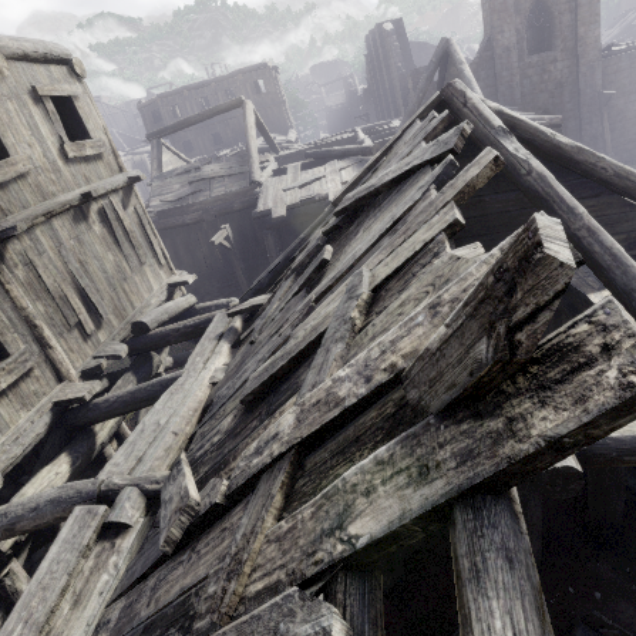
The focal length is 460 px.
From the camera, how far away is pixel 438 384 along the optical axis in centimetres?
186

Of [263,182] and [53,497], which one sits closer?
[53,497]

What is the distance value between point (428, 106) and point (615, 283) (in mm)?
3650

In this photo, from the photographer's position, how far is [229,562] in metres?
2.56

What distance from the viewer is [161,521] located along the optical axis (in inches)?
152

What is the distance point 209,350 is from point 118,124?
83625 mm

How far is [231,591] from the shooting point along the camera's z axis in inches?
91.8

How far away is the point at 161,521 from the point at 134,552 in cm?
110

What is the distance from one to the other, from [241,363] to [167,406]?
4.53 feet

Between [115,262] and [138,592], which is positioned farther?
[115,262]

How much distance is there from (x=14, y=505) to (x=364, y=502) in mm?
5650

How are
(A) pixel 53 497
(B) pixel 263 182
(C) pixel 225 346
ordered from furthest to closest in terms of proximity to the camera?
(B) pixel 263 182
(C) pixel 225 346
(A) pixel 53 497

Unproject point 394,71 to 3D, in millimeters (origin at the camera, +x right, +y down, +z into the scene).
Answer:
(5668, -18102, 31898)

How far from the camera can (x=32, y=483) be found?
7.08 metres

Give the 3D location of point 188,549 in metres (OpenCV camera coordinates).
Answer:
(-0.89, 1.58, 3.30)

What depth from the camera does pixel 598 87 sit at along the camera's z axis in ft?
82.3

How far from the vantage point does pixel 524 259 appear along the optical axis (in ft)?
4.73

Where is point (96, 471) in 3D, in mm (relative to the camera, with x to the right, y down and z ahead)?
(-3955, 2708, 8494)

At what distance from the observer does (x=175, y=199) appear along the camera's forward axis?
18320mm

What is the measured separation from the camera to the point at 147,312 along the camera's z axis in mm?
10661

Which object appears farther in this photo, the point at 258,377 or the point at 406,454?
the point at 258,377

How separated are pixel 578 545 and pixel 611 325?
942 cm

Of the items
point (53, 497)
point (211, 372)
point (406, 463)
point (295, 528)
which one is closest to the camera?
point (406, 463)
